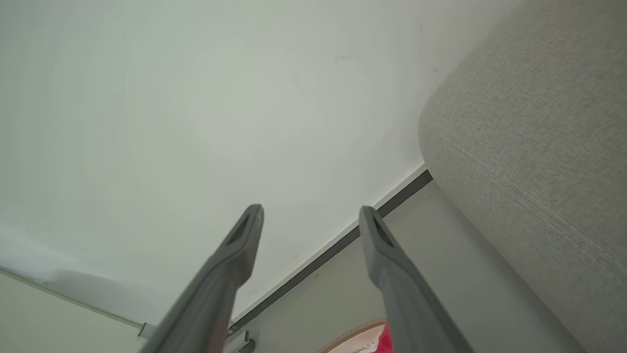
The seat at column 534, row 127 has a depth from the camera of 214 millimeters.
The camera's distance to the point at column 340, row 106 comes out to 622 millimeters.
The segment joining the seat at column 534, row 127 and the point at column 515, row 148 has a length of 22 millimeters.
The camera is separated from the point at column 515, row 148 by 224 millimeters.
Measured from the camera, the point at column 356, row 166 is 705 millimeters away.
Of the point at column 512, row 118 and the point at column 172, row 229, the camera is farther from the point at column 172, row 229.
Relative to the camera, the point at column 412, row 228 sits at a depth of 688 millimeters.
